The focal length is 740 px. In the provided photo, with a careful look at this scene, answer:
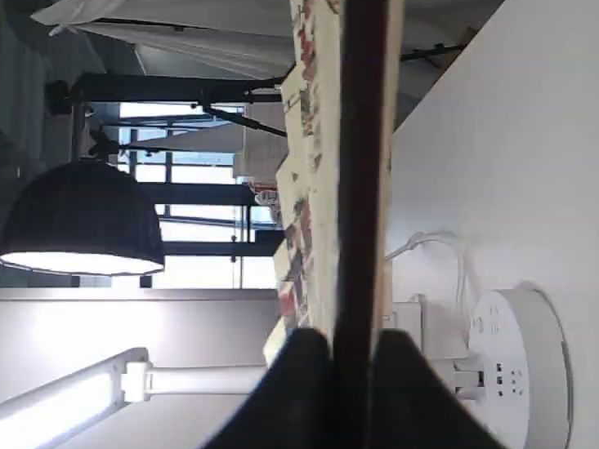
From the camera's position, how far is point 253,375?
0.59 metres

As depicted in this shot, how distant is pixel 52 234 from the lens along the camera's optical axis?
11.396 ft

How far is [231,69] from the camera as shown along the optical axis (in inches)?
108.81

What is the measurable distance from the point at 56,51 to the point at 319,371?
655.1 cm

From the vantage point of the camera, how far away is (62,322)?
370.9cm

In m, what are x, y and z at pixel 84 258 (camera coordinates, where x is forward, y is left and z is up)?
(3.558, 0.996, -0.156)

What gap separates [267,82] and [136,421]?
1.92m

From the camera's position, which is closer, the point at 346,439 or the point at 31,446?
the point at 346,439

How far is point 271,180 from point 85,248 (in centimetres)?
107.1

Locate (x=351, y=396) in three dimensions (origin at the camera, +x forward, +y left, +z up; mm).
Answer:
(100, -7, -23)

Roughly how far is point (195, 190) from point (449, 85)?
16.557 ft

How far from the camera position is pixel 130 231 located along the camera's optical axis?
356.6cm

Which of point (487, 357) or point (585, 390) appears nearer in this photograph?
point (585, 390)

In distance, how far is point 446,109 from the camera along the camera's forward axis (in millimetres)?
868

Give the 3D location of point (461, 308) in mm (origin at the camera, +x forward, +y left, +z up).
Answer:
(785, -172, -90)

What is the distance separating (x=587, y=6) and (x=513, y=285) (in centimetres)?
24.2

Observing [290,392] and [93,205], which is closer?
[290,392]

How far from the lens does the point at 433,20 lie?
2402mm

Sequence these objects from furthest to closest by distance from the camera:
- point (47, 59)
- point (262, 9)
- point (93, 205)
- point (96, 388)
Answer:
point (47, 59), point (93, 205), point (262, 9), point (96, 388)

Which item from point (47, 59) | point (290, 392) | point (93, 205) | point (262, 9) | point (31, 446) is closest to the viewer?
point (290, 392)

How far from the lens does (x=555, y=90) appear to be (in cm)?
56.3

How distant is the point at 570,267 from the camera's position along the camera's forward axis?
0.53 m
